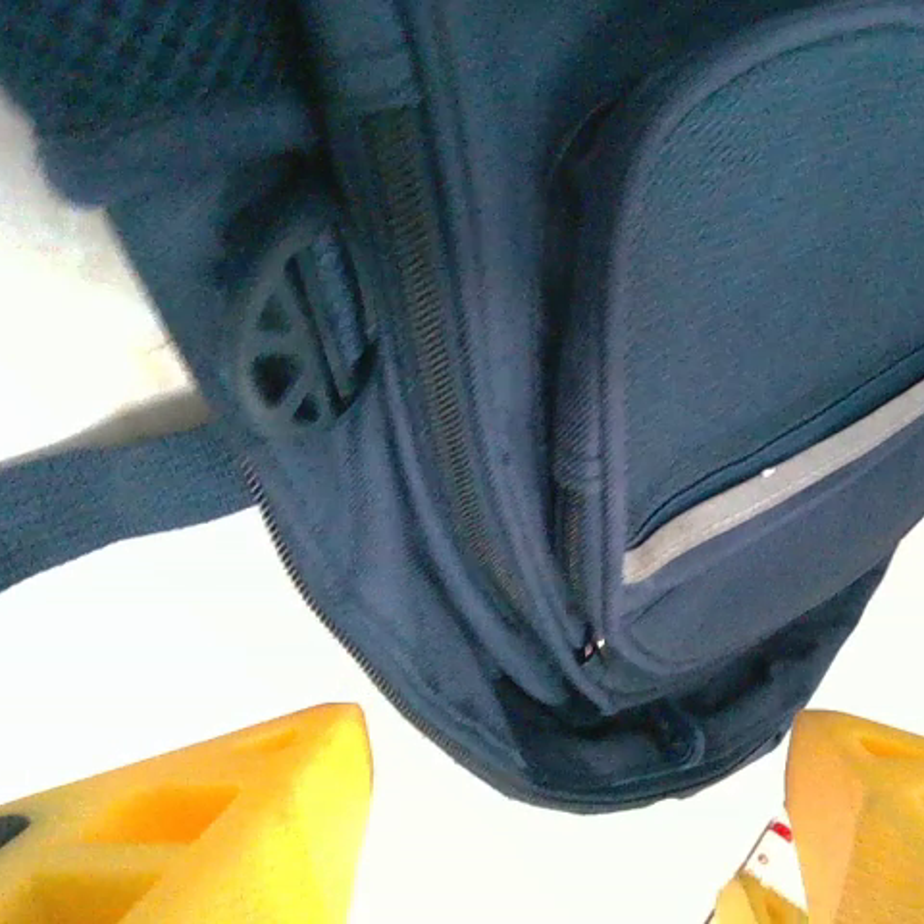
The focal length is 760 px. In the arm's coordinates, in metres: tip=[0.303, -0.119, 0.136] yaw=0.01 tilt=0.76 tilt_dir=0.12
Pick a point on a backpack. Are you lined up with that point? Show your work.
Backpack: at (595, 322)
Spot straight below the gripper: (224, 476)
Error right in the image ≈ 0.051 m
Error up in the image ≈ 0.038 m
Image right, in the arm's axes = (cos(yaw), sin(yaw)) = (cos(0.01), sin(0.01)) = (1.000, 0.010)
Image up, in the arm's axes = (-sin(yaw), cos(yaw)) = (-0.010, 1.000)
Move = error right · image right + error up · image up = 0.051 · (1.000, 0.010) + 0.038 · (-0.010, 1.000) = (0.051, 0.039) m
Goal = tip + move = (0.303, -0.119) + (0.051, 0.039) = (0.354, -0.080) m
Distance to move = √(0.051² + 0.039²) = 0.064 m
Lined up (within 0.02 m)? 0.064 ≥ 0.02, so no
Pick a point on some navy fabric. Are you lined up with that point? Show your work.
Navy fabric: at (43, 511)
Spot straight below the gripper: (224, 476)
Error right in the image ≈ -0.036 m
Error up in the image ≈ 0.001 m
Image right, in the arm's axes = (cos(yaw), sin(yaw)) = (cos(0.01), sin(0.01)) = (1.000, 0.010)
Image up, in the arm's axes = (-sin(yaw), cos(yaw)) = (-0.010, 1.000)
Move = error right · image right + error up · image up = -0.036 · (1.000, 0.010) + 0.001 · (-0.010, 1.000) = (-0.036, 0.001) m
Goal = tip + move = (0.303, -0.119) + (-0.036, 0.001) = (0.267, -0.118) m
Distance to move = √((-0.036)² + 0.001²) = 0.036 m
Lined up (within 0.02 m)? 0.036 ≥ 0.02, so no
